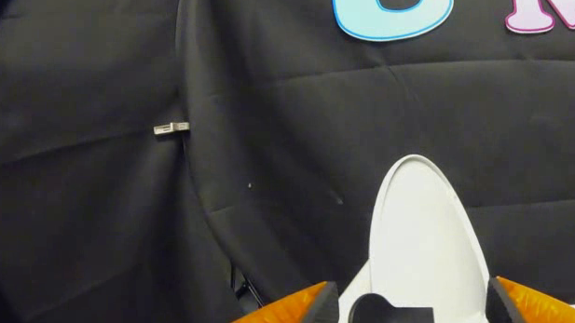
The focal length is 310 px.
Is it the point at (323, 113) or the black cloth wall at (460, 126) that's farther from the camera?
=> The point at (323, 113)
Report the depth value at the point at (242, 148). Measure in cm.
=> Approx. 88.1 centimeters
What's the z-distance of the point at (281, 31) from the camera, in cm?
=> Approx. 74.0 centimeters
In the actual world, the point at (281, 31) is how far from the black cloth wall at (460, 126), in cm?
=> Approx. 52.9 centimeters
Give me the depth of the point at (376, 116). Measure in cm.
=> Approx. 67.9 centimeters
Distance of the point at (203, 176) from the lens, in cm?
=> Approx. 92.8 centimeters
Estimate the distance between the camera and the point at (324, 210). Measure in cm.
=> Approx. 80.9 centimeters
